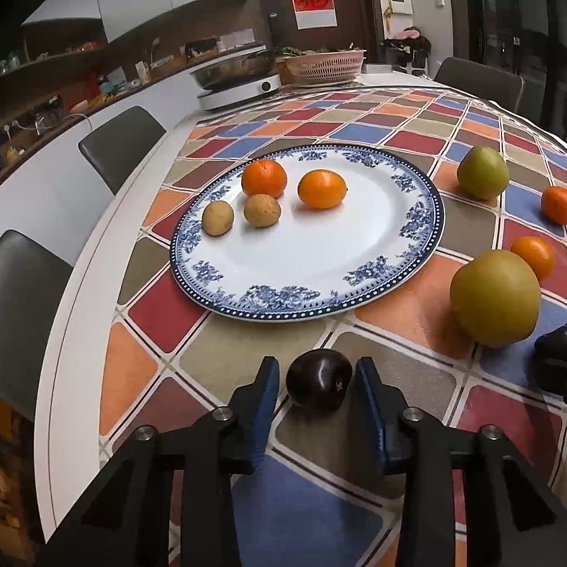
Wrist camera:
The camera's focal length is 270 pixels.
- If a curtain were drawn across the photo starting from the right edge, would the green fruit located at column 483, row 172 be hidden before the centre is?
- yes
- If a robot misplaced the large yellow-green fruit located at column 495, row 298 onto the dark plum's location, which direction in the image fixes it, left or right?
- right
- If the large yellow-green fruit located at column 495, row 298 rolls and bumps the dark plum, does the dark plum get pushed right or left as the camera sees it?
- left
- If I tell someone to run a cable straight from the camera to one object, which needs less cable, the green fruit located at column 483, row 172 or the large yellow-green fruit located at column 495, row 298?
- the large yellow-green fruit
